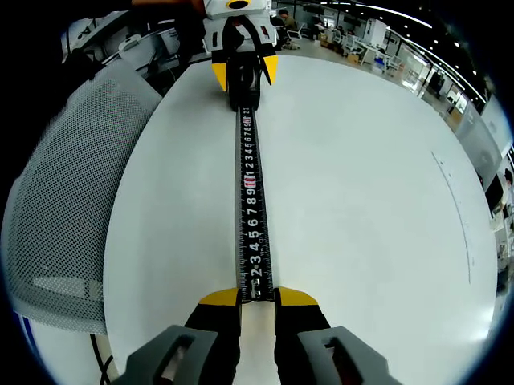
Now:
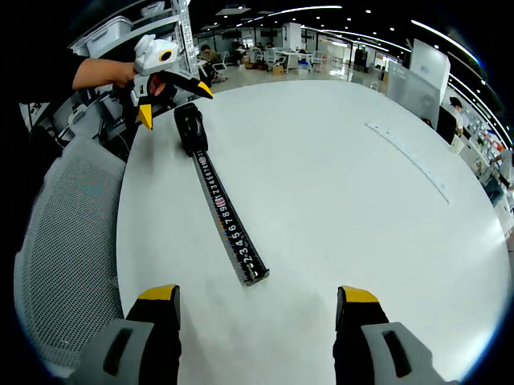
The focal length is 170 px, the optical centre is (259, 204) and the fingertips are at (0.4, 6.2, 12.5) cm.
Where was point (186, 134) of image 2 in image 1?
[236, 84]
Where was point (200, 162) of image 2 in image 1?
[243, 121]
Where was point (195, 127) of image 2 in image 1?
[250, 79]
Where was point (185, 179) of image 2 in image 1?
[221, 133]
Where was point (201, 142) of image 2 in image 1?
[251, 98]
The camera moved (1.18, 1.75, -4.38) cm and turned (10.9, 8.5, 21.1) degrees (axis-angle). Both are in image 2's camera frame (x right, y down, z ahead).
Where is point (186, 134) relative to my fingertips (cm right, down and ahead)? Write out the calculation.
Same point in image 1: (236, 84)
Lens distortion: too large to triangulate
Depth ≈ 25.9 cm
Right of the camera ≈ -12.6 cm
Down from the camera ≈ -12.2 cm
From the fingertips = (right, down, depth) − fingertips = (-12.6, -12.2, 25.9) − (0.4, 6.2, 12.5) = (-13.0, -18.4, 13.4) cm
Is that point where the fingertips would close? no
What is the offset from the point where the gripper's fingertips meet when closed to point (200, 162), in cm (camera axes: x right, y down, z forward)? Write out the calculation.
Same point in image 1: (243, 121)
Lens distortion: small
Corrected for the turn = (243, 121) rotated by (-10.9, -8.5, -21.1) degrees = (197, 170)
Disparity in y = 170 − 162 = 8 px, too small to triangulate
Depth ≈ 25.5 cm
Right of the camera ≈ -9.4 cm
Down from the camera ≈ -6.7 cm
From the fingertips = (right, down, depth) − fingertips = (-9.4, -6.7, 25.5) − (0.4, 6.2, 12.5) = (-9.8, -12.9, 13.0) cm
Is that point where the fingertips would close? no
